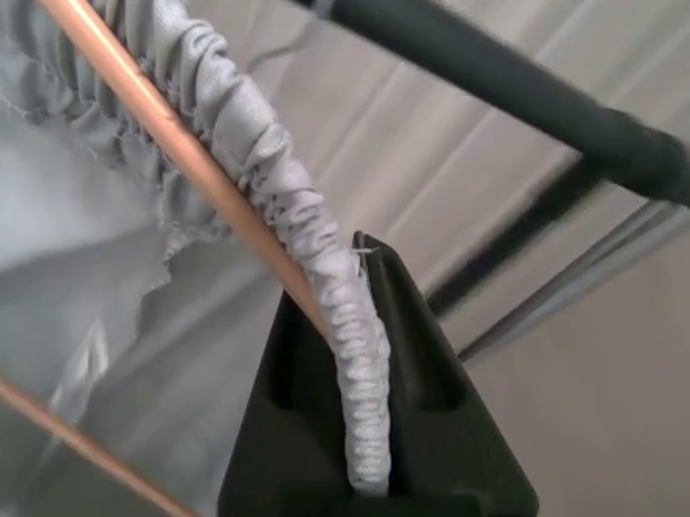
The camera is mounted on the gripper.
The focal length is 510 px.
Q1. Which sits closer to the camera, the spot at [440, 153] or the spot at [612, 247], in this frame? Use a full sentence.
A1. Of the two, the spot at [440, 153] and the spot at [612, 247], the one nearest the camera is the spot at [440, 153].

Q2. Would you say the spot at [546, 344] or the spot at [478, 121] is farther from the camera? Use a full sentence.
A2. Between the spot at [546, 344] and the spot at [478, 121], the greater distance from the camera belongs to the spot at [546, 344].

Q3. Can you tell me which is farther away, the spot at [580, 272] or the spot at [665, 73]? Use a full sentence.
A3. When the spot at [580, 272] and the spot at [665, 73] are compared by camera distance, the farther is the spot at [580, 272].

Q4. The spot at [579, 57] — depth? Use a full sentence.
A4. The distance from the camera to the spot at [579, 57] comes out to 0.979 m.

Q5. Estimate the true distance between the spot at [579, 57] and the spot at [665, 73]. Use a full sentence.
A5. The straight-line distance between the spot at [579, 57] and the spot at [665, 73] is 0.203 m.

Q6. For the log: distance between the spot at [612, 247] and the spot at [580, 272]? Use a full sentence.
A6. distance from the spot at [612, 247] to the spot at [580, 272] is roughly 0.101 m

